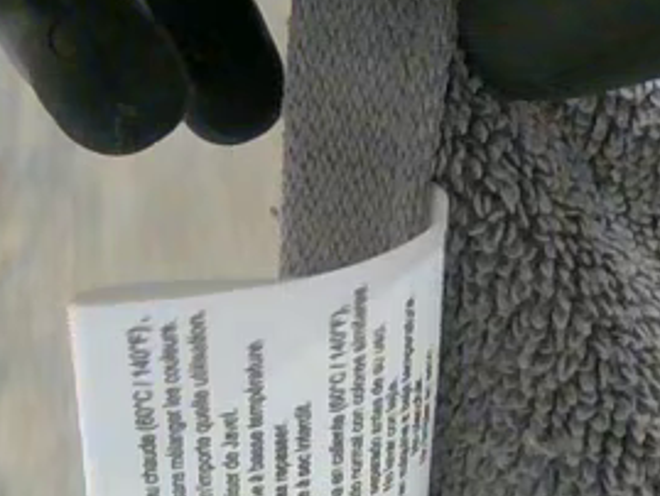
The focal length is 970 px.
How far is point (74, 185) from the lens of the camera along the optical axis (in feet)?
2.175

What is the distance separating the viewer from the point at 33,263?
2.182ft

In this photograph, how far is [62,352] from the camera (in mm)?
664

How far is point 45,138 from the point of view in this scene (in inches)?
26.15

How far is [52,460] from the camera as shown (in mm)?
666

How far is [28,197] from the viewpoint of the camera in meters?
0.665

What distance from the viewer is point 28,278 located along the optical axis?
2.183 feet
